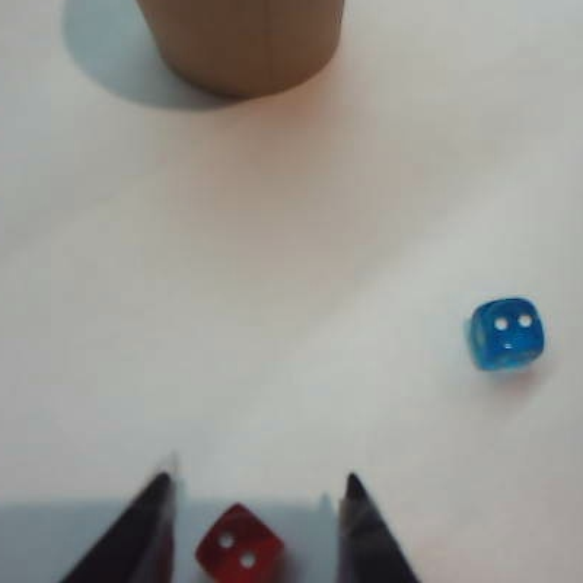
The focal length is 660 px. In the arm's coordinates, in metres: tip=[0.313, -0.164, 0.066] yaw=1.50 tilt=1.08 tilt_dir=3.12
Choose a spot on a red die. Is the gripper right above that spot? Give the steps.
Red die: at (242, 553)
Going straight down, the gripper lands at: (276, 527)
Gap right in the image ≈ -0.006 m
Gap up in the image ≈ -0.003 m
Image right, in the arm's axes = (cos(yaw), sin(yaw)) = (cos(1.50), sin(1.50)) = (0.071, 0.997)
Image up, in the arm's axes = (-sin(yaw), cos(yaw)) = (-0.997, 0.071)
Move = gap right × image right + gap up × image up = -0.006 × (0.071, 0.997) + (-0.003) × (-0.997, 0.071) = (0.003, -0.006) m
Goal = tip + move = (0.313, -0.164) + (0.003, -0.006) = (0.316, -0.170) m
Distance to move = √(0.003² + (-0.006)²) = 0.007 m
Lined up (within 0.02 m)? 0.007 < 0.02, so yes
